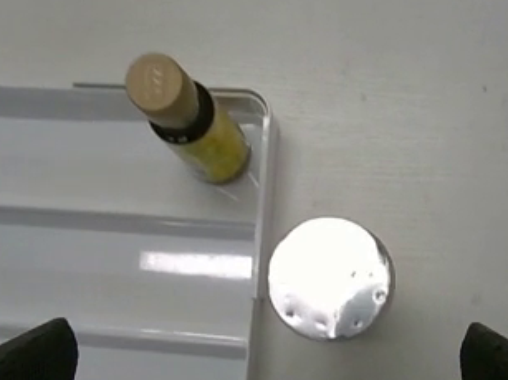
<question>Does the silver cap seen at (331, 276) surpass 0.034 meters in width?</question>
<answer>Yep</answer>
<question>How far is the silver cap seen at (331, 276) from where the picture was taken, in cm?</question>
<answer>The camera is 29.2 centimeters from the silver cap seen at (331, 276).</answer>
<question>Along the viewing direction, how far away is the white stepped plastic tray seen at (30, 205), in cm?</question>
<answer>It's about 46.1 centimeters away.</answer>
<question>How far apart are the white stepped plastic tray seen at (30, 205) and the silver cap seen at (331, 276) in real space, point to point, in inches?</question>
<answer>Estimated: 10.6 inches.</answer>
